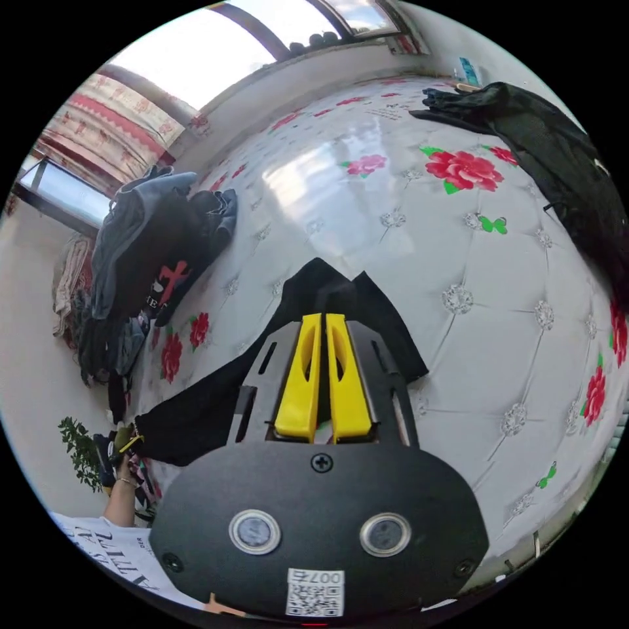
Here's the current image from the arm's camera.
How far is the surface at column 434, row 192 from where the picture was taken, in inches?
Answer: Approximately 9 inches
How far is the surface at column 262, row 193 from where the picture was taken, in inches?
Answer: Approximately 18 inches
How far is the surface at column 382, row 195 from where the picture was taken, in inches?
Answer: Approximately 11 inches
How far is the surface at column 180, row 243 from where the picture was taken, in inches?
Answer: Approximately 15 inches
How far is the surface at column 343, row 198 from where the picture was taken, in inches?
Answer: Approximately 12 inches
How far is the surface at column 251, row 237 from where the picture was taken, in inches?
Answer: Approximately 16 inches
